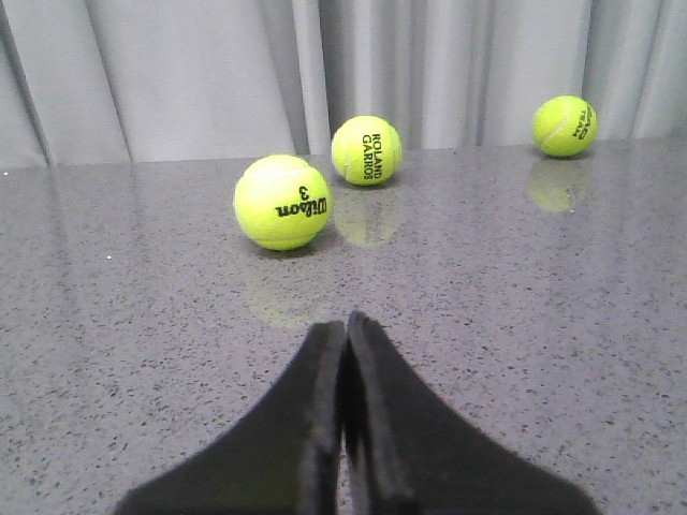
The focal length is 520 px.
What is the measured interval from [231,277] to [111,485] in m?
0.17

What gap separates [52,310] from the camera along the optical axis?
317 mm

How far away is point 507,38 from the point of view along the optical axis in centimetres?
61.3

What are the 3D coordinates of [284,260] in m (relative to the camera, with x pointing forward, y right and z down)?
(0.368, -0.042, 0.019)

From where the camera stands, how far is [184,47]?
0.59m

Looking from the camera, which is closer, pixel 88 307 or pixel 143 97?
pixel 88 307

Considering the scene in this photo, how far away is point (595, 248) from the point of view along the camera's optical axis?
366 millimetres

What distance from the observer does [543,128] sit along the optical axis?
1.841 feet

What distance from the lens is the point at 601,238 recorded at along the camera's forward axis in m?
0.38

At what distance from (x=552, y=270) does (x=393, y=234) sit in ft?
0.39

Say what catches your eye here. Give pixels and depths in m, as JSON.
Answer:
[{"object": "Wilson tennis ball", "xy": [281, 203], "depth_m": 0.346}]

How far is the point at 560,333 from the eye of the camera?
272 millimetres

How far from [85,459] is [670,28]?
67.6 centimetres

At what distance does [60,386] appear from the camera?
0.25 metres

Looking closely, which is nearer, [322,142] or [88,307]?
[88,307]

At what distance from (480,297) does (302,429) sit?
0.821ft

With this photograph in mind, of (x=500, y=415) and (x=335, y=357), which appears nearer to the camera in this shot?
(x=335, y=357)

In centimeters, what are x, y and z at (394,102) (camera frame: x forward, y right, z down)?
(64.8, 6.2, -16.1)
